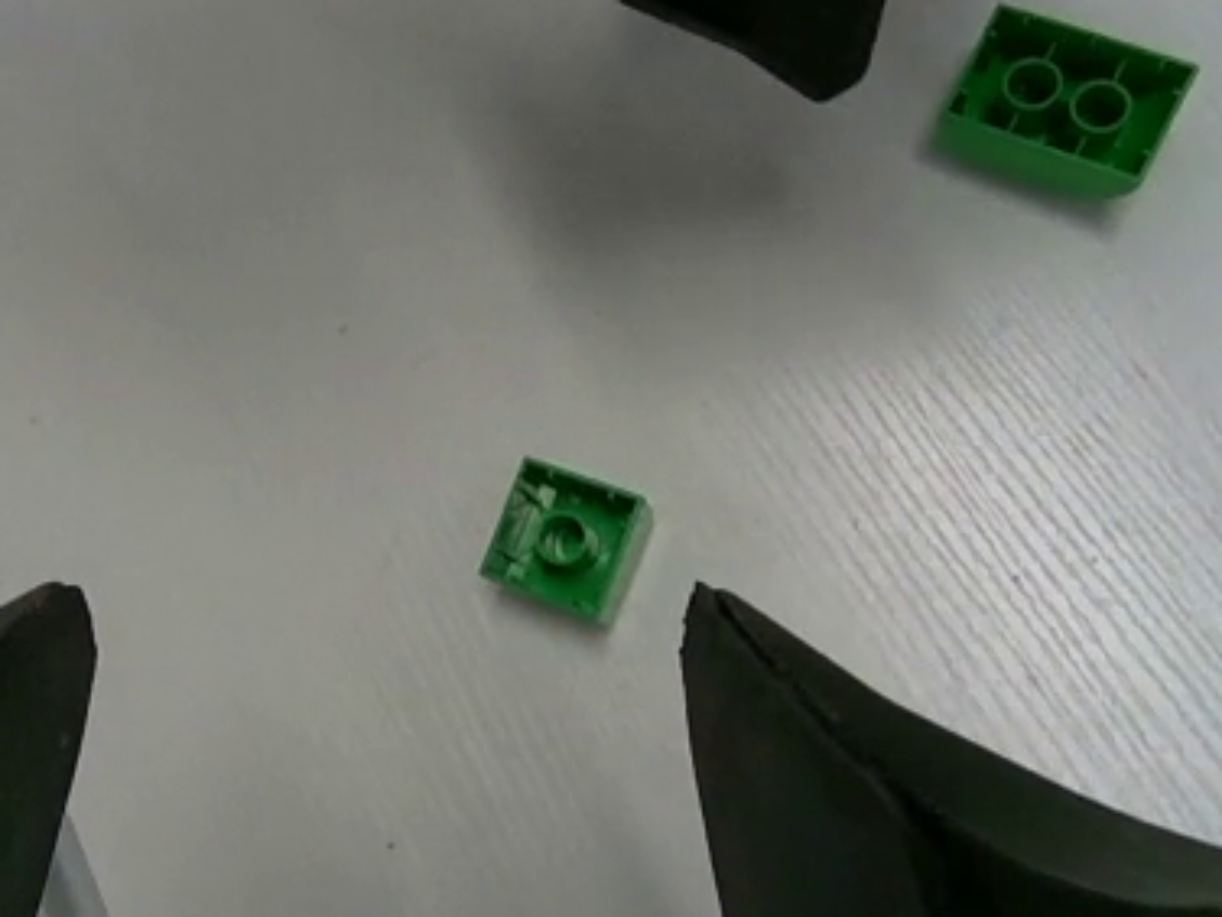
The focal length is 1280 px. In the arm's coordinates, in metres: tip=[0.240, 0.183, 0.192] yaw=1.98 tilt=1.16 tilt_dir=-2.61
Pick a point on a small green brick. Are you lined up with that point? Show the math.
Small green brick: at (573, 531)
Where the gripper would land if lowered vertically: (616, 722)
Gap right in the image ≈ -0.007 m
Gap up in the image ≈ 0.046 m
Image right, in the arm's axes = (cos(yaw), sin(yaw)) = (cos(1.98), sin(1.98)) = (-0.398, 0.917)
Image up, in the arm's axes = (-sin(yaw), cos(yaw)) = (-0.917, -0.398)
Move = gap right × image right + gap up × image up = -0.007 × (-0.398, 0.917) + 0.046 × (-0.917, -0.398) = (-0.039, -0.025) m
Target = tip + move = (0.240, 0.183) + (-0.039, -0.025) = (0.201, 0.158) m
Length of the move = √((-0.039)² + (-0.025)²) = 0.046 m
Lined up (within 0.02 m)? 0.046 ≥ 0.02, so no
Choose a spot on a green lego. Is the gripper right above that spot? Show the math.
Green lego: at (1064, 108)
Where the gripper would land if lowered vertically: (616, 722)
Gap right in the image ≈ 0.115 m
Gap up in the image ≈ 0.140 m
Image right, in the arm's axes = (cos(yaw), sin(yaw)) = (cos(1.98), sin(1.98)) = (-0.398, 0.917)
Image up, in the arm's axes = (-sin(yaw), cos(yaw)) = (-0.917, -0.398)
Move = gap right × image right + gap up × image up = 0.115 × (-0.398, 0.917) + 0.140 × (-0.917, -0.398) = (-0.174, 0.050) m
Target = tip + move = (0.240, 0.183) + (-0.174, 0.050) = (0.066, 0.233) m
Length of the move = √((-0.174)² + 0.050²) = 0.181 m
Lined up (within 0.02 m)? 0.181 ≥ 0.02, so no
